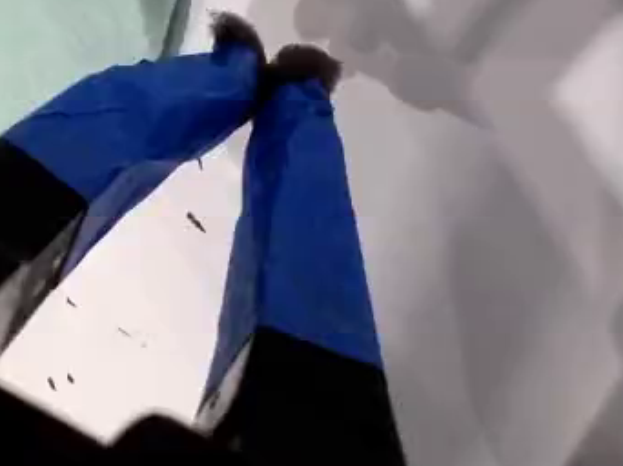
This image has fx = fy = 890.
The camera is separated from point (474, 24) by 5.6 in.
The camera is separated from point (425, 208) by 6.4 in.
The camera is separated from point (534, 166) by 5.8 in.
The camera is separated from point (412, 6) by 5.7 in.
